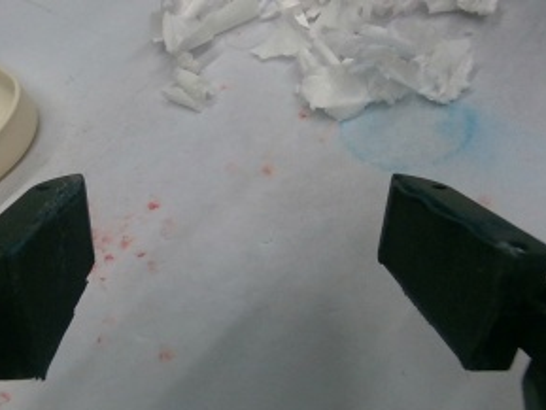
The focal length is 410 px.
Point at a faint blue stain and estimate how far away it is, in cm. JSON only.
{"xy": [409, 135], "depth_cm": 14.5}
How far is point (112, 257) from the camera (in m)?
0.15
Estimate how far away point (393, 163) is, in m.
0.14
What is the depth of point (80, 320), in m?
0.14
